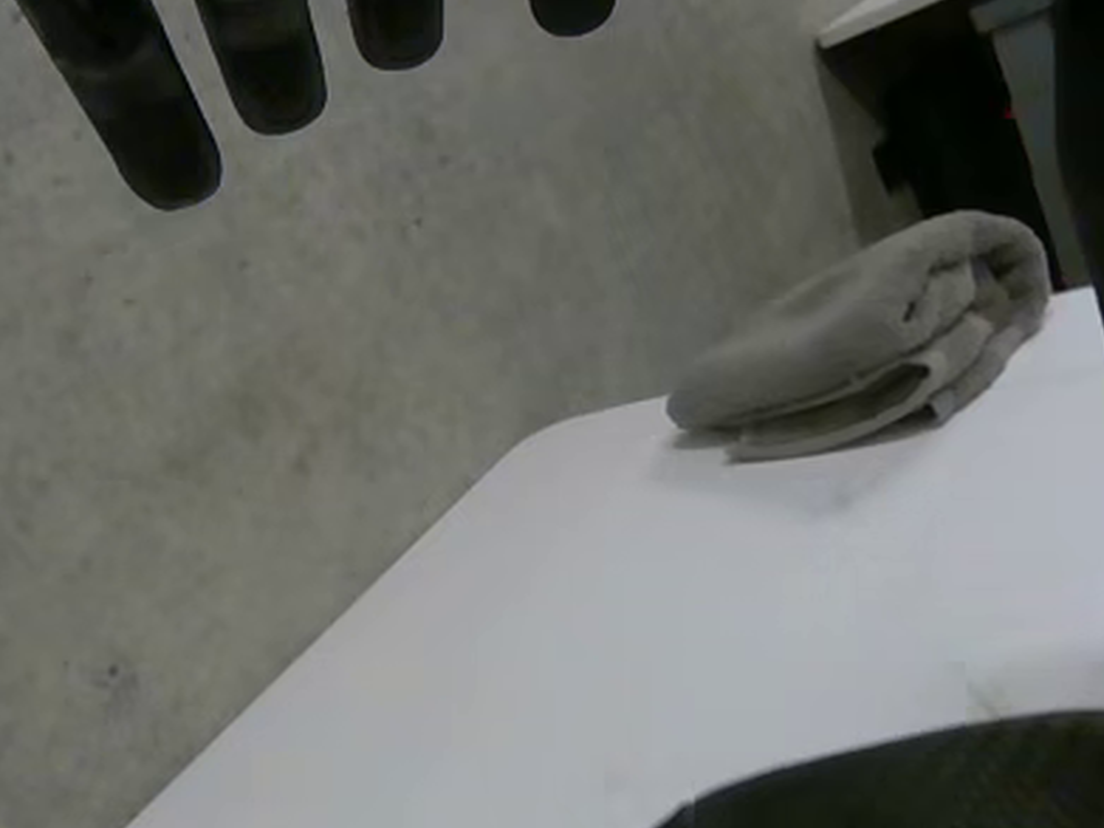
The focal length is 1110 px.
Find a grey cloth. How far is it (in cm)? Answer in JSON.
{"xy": [902, 334], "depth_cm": 60.7}
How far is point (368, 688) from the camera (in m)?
0.67
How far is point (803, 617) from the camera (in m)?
0.52
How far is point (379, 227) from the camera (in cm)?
90.7
